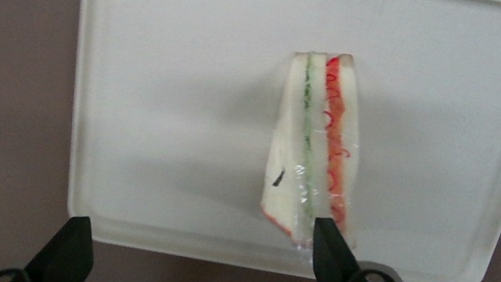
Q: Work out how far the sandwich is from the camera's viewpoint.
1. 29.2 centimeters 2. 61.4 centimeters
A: 1
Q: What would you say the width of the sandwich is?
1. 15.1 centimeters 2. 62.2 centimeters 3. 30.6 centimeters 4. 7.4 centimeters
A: 4
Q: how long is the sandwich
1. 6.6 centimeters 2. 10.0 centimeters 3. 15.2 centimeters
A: 3
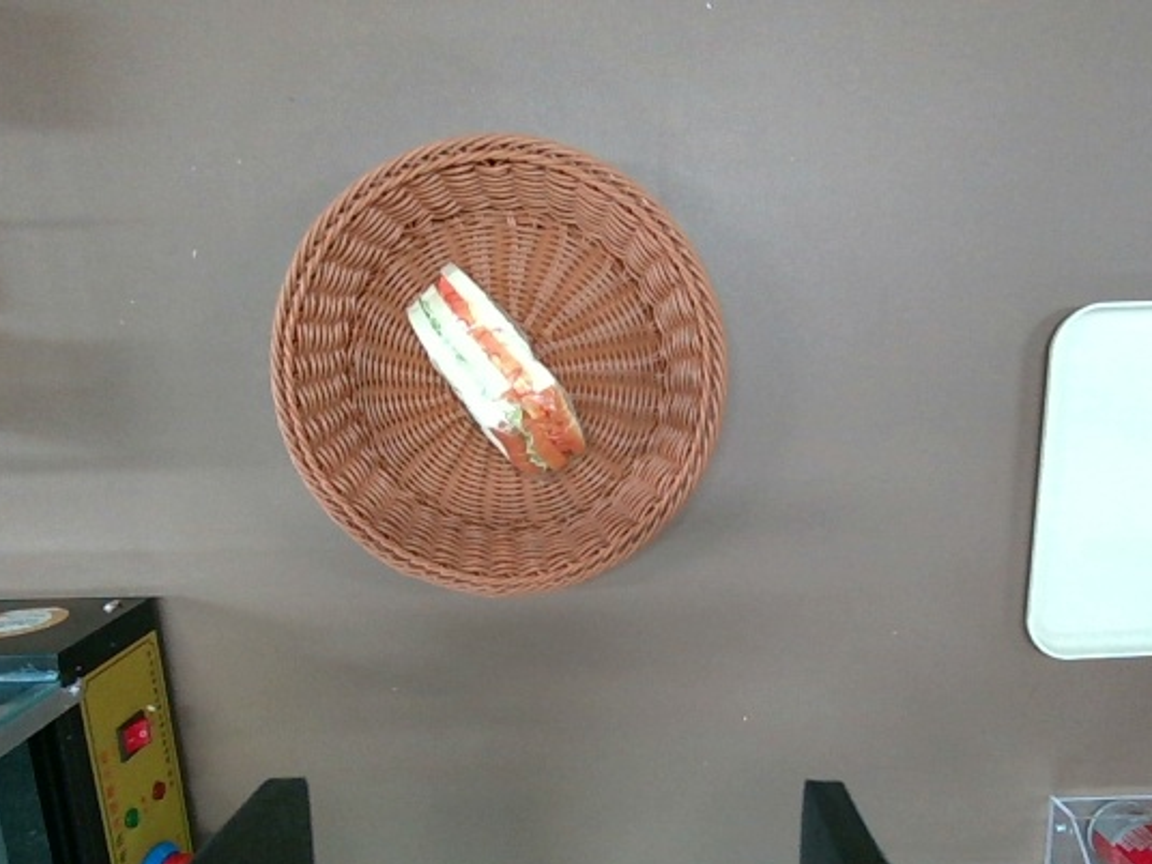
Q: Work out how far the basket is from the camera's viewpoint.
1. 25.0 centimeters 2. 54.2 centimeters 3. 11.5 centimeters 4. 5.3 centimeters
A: 2
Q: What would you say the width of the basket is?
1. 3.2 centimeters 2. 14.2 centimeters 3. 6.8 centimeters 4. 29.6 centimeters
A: 4
